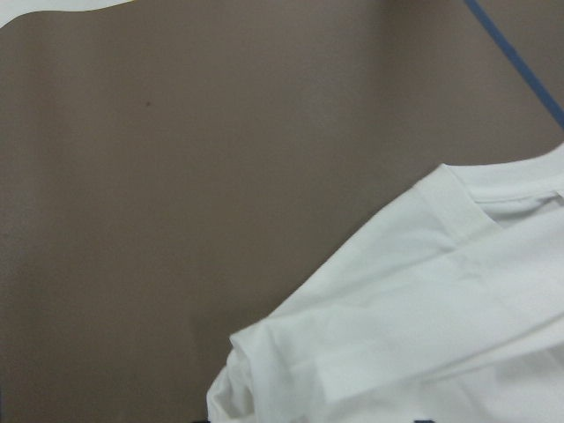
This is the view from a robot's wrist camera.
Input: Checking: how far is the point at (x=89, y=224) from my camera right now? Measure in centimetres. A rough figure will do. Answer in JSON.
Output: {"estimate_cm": 26}
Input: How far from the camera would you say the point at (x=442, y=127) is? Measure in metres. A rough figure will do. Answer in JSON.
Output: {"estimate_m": 0.29}
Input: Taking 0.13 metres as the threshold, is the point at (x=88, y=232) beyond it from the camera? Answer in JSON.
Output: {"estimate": true}
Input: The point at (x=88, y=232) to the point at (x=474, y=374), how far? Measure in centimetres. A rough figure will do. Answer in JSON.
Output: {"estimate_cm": 24}
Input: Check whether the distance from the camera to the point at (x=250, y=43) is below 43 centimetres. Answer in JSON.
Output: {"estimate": true}
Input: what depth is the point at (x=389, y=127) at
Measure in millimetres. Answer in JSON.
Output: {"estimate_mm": 291}
